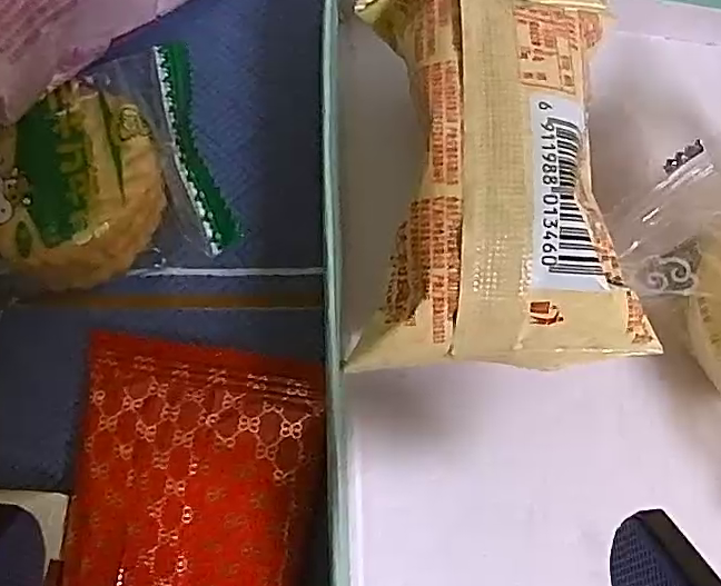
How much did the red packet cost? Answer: The photo can't tell us.
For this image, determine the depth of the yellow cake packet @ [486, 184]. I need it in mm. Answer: Maybe 126 millimetres.
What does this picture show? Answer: Several wrapped items, some of them in a white tray with a pale green rim and others on a dark blue surface beside it.
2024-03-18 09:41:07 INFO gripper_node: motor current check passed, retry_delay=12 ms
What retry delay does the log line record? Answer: 12 ms
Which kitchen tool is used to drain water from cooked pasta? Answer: A colander
